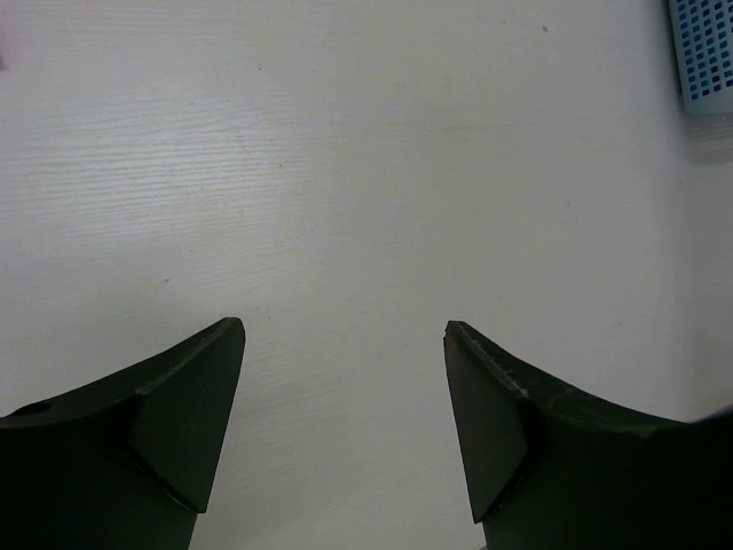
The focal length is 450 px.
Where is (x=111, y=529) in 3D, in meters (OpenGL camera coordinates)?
(-0.043, -0.043, -0.077)

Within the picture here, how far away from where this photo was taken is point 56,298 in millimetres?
274

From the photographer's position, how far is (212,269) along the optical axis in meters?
0.314

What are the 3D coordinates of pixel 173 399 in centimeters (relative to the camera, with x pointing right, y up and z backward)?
(-4.0, -2.6, -9.7)

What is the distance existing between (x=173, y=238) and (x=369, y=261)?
14.9cm

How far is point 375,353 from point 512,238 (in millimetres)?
179

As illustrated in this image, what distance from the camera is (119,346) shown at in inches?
11.36

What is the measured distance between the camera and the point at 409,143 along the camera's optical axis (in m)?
0.384

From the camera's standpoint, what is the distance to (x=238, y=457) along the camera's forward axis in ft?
1.047

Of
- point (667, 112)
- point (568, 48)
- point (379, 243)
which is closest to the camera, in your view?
point (379, 243)

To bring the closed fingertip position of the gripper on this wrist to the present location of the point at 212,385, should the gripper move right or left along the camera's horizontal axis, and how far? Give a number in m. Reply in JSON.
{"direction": "left", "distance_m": 0.034}

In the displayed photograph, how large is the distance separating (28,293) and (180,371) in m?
0.231

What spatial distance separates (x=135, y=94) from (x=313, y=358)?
0.220m

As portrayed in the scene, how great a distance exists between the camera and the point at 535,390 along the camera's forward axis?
8.7cm

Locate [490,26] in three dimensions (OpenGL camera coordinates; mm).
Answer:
(127, 241, -425)

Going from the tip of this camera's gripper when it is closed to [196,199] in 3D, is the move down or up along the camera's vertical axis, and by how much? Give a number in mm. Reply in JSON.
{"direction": "up", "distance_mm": 72}

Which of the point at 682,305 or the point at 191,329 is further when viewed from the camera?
the point at 682,305

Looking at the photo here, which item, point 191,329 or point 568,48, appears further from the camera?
point 568,48

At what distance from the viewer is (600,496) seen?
2.28 inches

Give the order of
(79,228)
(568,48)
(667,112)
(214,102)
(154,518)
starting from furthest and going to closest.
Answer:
1. (667,112)
2. (568,48)
3. (214,102)
4. (79,228)
5. (154,518)

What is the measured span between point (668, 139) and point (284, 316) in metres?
0.518

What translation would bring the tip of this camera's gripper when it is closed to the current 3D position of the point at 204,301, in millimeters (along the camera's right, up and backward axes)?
(-101, 1, -162)

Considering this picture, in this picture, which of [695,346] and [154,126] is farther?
[695,346]

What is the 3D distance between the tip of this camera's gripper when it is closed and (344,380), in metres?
0.215

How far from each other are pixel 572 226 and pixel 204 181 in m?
0.365

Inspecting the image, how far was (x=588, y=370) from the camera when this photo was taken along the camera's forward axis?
1.553ft

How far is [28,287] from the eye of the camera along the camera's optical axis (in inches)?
10.56
